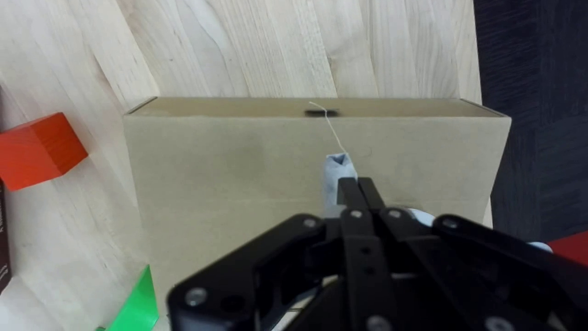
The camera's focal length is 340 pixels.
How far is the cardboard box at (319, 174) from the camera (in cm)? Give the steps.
Actual size ≈ 32.1 cm
Edge pixels: (140, 209), (505, 138)
Size in the image = √((505 − 140)² + (209 − 138)²) = 372 px
Distance = focal length × actual size / size in the image = 340 × 32.1 / 372 = 29.3 cm
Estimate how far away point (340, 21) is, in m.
0.324
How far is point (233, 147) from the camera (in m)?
0.274
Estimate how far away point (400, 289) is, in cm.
9.1
